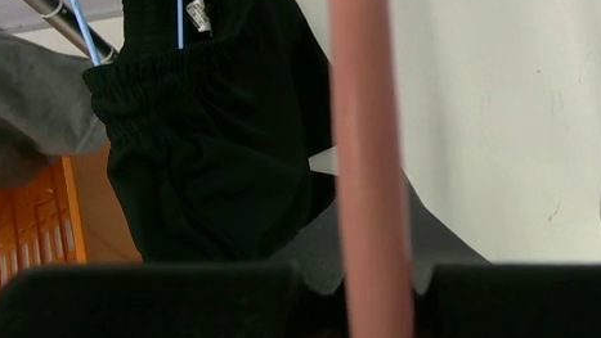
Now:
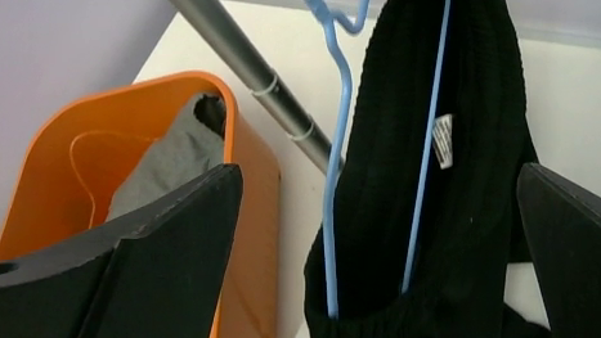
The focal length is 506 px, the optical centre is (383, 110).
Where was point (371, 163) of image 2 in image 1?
[144, 35]
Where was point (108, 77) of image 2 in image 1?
out of view
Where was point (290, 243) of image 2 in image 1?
hidden
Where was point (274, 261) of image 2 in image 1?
hidden
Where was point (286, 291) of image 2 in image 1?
hidden
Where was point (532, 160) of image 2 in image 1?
[323, 73]
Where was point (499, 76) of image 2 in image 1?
out of view
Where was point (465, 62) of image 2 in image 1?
out of view
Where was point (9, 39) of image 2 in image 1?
out of view
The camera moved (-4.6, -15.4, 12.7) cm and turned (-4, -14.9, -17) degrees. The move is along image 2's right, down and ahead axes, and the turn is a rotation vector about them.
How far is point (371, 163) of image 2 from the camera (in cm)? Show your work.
Same point in image 1: (144, 35)
Lens distortion: small
With the camera's turn undone = (144, 35) rotated by (4, 14.9, 17) degrees = (321, -38)
Parallax in y = -38 − 163 = -201 px
Pixels from centre = -38 − 110 = -148 px
Depth = (focal length × move down − pixels from centre × move ahead) / parallax = (506 × (-15.4) − (-148) × 12.7) / (-201) = (-7792.4 − (-1879.6)) / (-201) = -5912.8 / (-201) = 29.4 cm
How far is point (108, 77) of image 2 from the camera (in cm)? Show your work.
Same point in image 1: out of view, so can't triangulate
Depth by eye ≈ 84.9 cm
